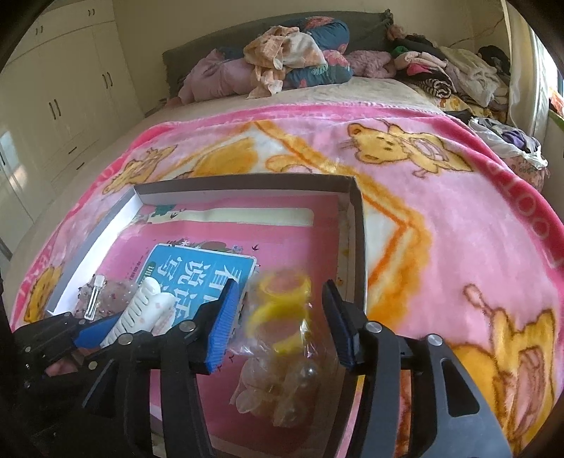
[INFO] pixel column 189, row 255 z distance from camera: 0.192 metres
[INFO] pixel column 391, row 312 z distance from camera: 0.127 metres
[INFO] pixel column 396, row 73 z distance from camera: 1.014 metres
